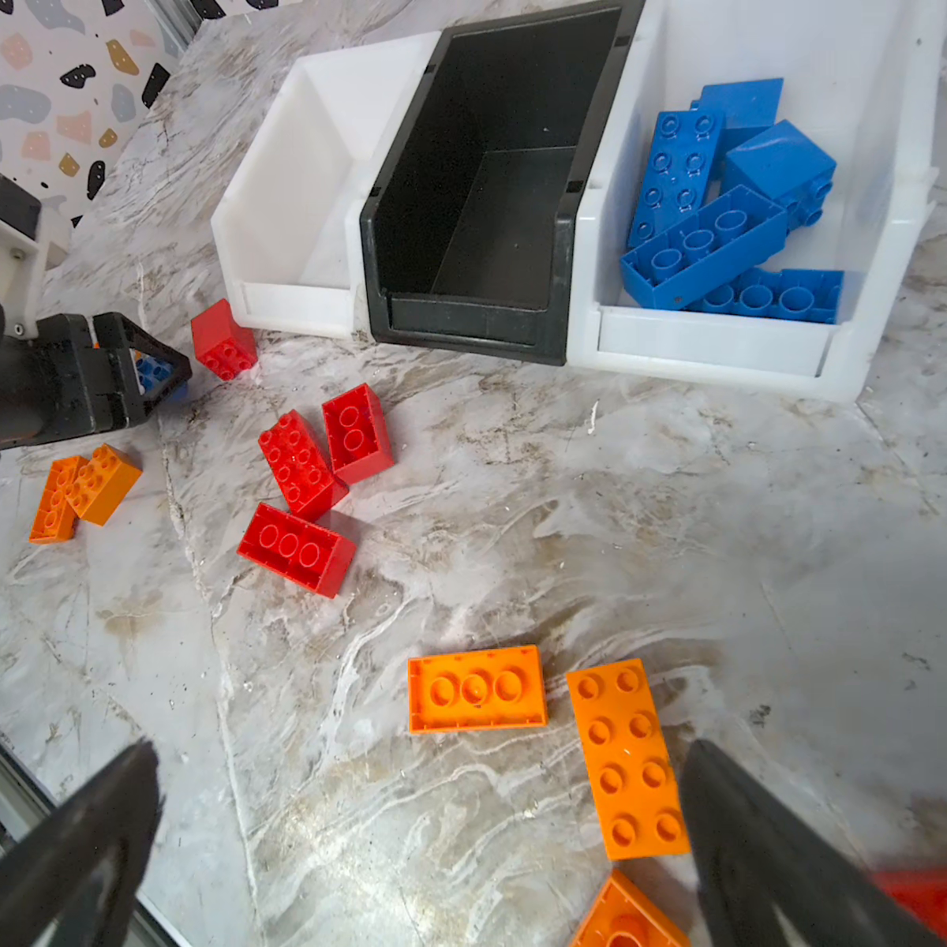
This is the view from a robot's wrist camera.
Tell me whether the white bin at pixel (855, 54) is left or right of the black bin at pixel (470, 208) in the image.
right
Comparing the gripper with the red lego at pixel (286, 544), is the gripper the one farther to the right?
yep
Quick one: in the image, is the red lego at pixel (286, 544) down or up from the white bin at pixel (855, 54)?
down
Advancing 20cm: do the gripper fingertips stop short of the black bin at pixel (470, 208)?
yep
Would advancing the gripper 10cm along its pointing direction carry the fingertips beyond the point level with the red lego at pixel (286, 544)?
nope
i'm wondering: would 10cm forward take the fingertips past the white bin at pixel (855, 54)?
nope
